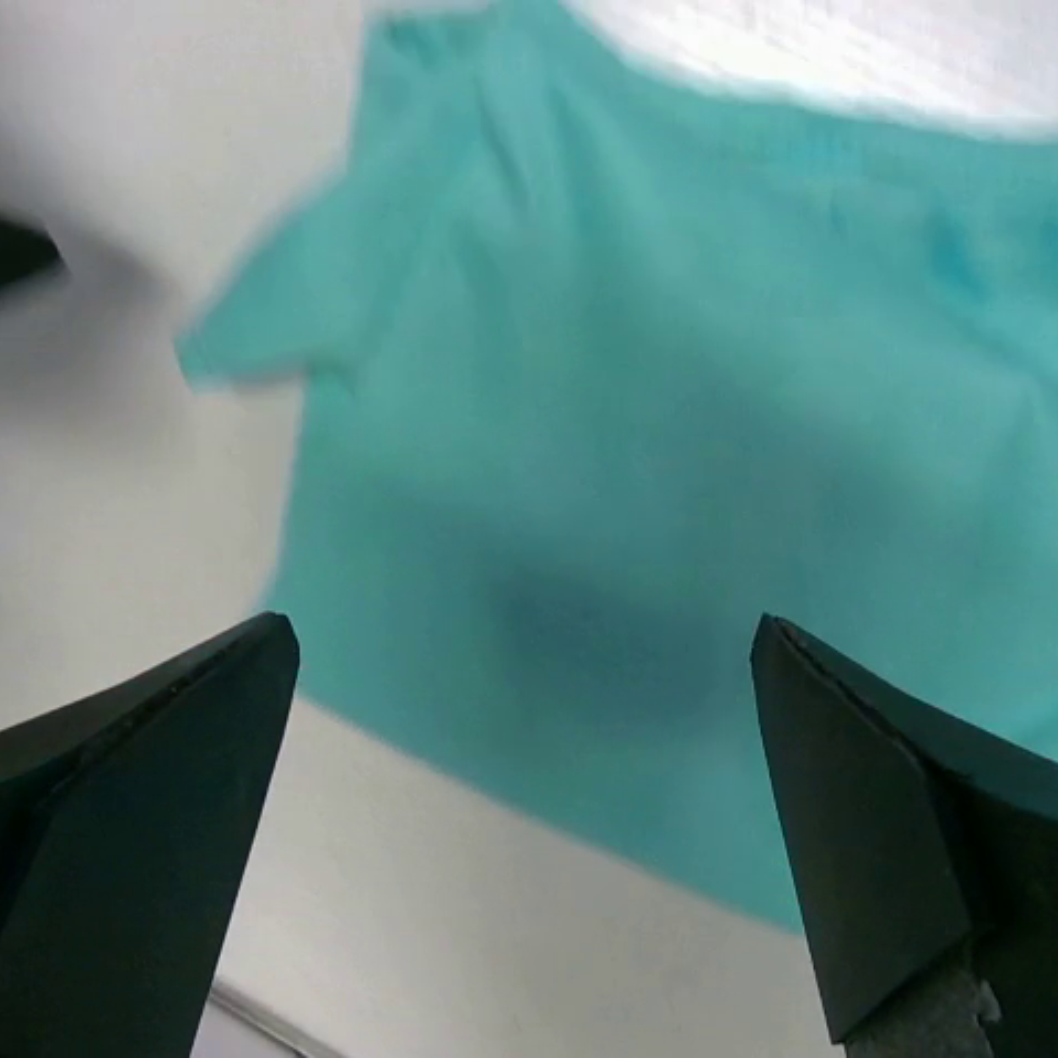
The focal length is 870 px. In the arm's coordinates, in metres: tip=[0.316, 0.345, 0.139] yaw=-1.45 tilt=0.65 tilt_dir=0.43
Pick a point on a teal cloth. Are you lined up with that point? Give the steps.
Teal cloth: at (735, 419)
Going straight down, the gripper lands at: (627, 493)
Error right in the picture ~ 0.031 m
Error up in the picture ~ 0.023 m
Picture right, in the arm's axes = (cos(yaw), sin(yaw)) = (cos(-1.45), sin(-1.45)) = (0.121, -0.993)
Picture up, in the arm's axes = (-sin(yaw), cos(yaw)) = (0.993, 0.121)
Move = error right * picture right + error up * picture up = 0.031 * (0.121, -0.993) + 0.023 * (0.993, 0.121) = (0.027, -0.028) m
Target = tip + move = (0.316, 0.345) + (0.027, -0.028) = (0.343, 0.317) m
Length of the move = sqrt(0.027**2 + (-0.028)**2) = 0.039 m
Lined up (within 0.02 m)? 0.039 >= 0.02, so no
